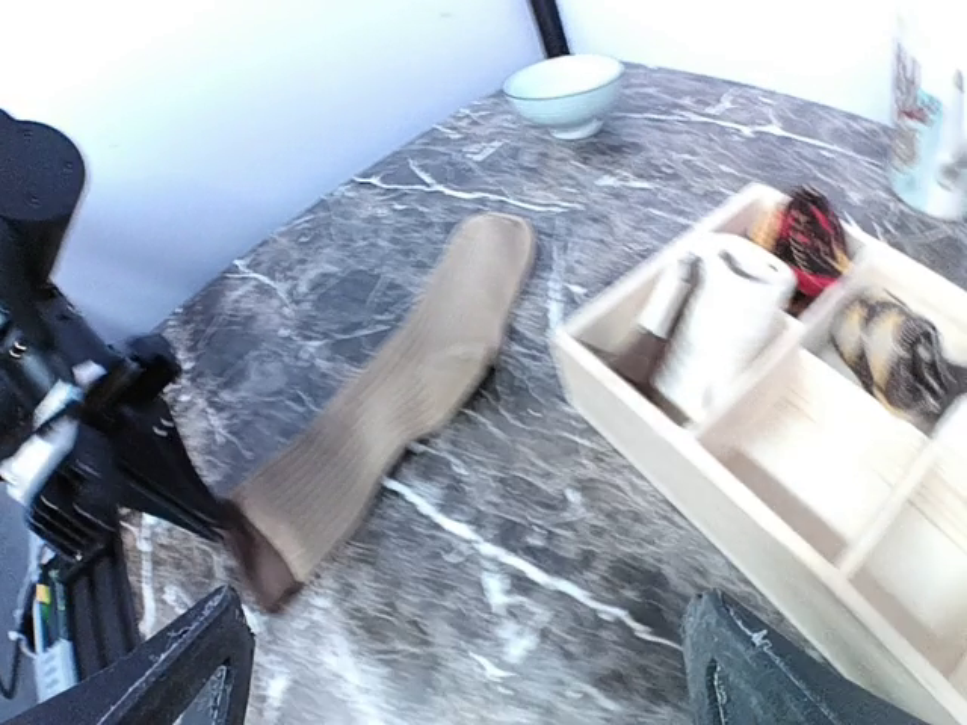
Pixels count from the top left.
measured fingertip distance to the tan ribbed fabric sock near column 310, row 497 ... 21 cm
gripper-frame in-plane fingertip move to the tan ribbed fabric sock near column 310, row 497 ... 9 cm to the left; 10 cm down
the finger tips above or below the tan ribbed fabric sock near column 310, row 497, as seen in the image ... below
